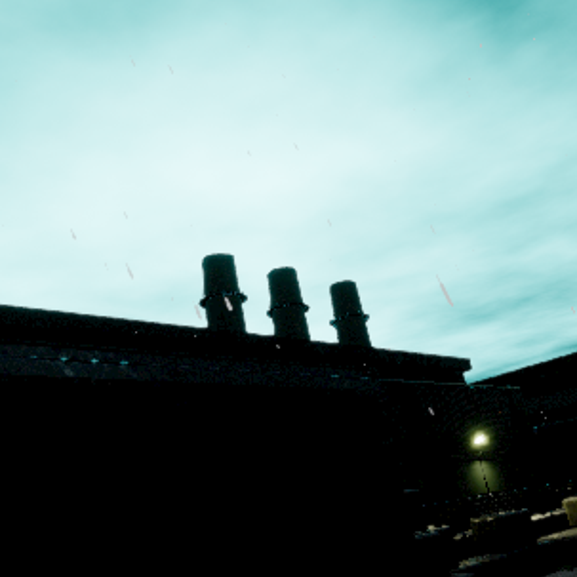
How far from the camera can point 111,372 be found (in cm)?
422

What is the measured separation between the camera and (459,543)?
1819 centimetres

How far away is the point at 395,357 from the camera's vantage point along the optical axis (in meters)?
35.3

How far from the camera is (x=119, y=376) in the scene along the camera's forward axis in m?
4.25

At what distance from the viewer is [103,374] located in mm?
4176

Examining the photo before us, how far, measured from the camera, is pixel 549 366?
4780 centimetres
